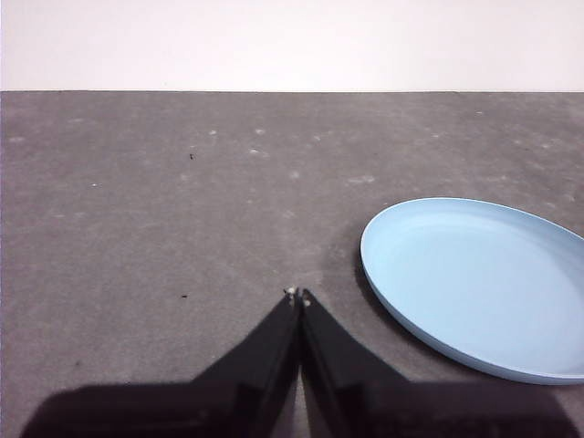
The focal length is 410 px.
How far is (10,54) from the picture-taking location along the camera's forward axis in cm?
63.8

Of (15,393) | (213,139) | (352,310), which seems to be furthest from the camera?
(213,139)

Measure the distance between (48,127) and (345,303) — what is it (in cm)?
47.1

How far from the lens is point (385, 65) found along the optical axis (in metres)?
0.779

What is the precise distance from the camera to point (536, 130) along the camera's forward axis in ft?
2.202

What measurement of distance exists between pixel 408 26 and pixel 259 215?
546 mm

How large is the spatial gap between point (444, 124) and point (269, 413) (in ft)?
2.162

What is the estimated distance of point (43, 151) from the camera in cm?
48.2

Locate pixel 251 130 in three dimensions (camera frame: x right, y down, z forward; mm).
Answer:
(-67, -126, 586)

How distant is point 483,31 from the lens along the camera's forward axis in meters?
0.782

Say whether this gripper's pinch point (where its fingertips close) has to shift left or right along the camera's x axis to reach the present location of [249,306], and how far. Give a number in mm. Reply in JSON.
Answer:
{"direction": "left", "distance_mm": 35}

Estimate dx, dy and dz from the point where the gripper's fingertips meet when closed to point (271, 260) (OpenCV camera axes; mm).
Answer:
(-22, 7, 207)

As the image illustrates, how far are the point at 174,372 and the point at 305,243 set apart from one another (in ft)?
0.522

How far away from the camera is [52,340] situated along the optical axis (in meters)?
0.257

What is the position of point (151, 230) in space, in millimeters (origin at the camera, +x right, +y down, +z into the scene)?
(-129, 9, 363)

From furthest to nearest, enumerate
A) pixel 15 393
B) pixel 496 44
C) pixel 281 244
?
1. pixel 496 44
2. pixel 281 244
3. pixel 15 393

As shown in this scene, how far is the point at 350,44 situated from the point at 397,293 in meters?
0.570

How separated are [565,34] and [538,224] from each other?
657 mm

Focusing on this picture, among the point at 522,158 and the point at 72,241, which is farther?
the point at 522,158

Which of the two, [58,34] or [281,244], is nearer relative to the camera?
[281,244]

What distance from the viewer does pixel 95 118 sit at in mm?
586

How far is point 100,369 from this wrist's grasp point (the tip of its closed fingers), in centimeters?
17.0

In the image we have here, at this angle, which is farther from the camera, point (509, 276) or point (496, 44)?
point (496, 44)

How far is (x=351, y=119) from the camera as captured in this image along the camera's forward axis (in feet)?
2.156

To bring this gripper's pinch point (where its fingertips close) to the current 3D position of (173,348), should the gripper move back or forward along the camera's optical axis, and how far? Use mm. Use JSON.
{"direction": "forward", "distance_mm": 126}

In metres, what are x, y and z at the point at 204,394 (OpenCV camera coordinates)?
(-0.013, 0.023, 0.056)

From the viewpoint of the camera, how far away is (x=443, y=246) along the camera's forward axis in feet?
1.203
